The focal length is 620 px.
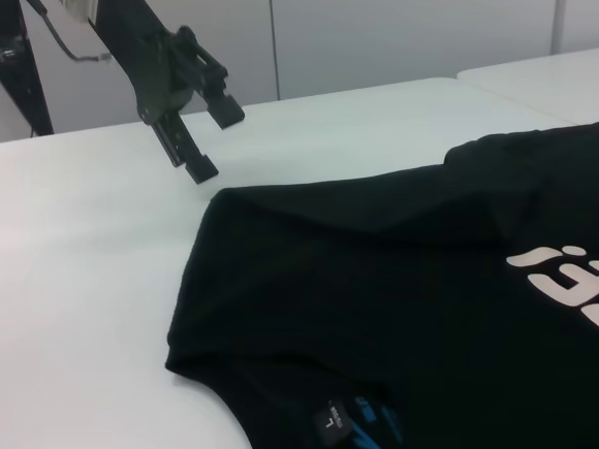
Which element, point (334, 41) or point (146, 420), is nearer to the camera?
point (146, 420)

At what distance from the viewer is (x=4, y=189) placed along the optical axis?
559 millimetres

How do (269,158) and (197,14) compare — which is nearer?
(269,158)

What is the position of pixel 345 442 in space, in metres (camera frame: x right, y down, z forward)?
(0.019, 0.089, 0.257)

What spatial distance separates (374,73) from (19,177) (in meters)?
0.491

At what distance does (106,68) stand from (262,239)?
0.575 metres

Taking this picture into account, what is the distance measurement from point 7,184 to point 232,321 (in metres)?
0.325

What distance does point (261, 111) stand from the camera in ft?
2.365

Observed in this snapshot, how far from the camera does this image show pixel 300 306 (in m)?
0.359

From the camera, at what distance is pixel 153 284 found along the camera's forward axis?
1.305 feet

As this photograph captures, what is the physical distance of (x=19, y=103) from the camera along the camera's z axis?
1561 mm

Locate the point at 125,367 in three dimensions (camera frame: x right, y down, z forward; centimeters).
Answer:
(-8.9, 7.4, 32.7)

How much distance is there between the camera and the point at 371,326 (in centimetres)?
33.7

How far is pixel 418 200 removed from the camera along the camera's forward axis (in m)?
0.463

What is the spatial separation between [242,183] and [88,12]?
0.175 m

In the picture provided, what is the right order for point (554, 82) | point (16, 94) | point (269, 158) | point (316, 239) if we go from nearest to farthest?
1. point (316, 239)
2. point (269, 158)
3. point (554, 82)
4. point (16, 94)

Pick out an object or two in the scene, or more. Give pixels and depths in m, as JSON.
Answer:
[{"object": "dark stand", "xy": [10, 63], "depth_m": 1.522}, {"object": "cloth", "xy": [423, 279], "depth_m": 0.377}]

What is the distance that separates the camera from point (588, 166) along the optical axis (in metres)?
0.502
